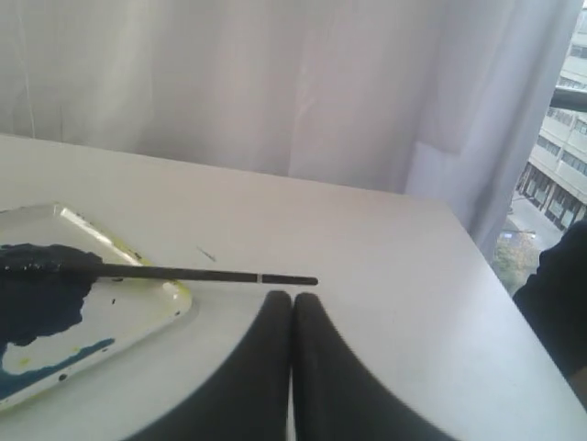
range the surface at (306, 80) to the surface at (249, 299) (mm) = 408
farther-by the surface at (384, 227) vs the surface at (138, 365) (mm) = 287
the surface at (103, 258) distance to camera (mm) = 471
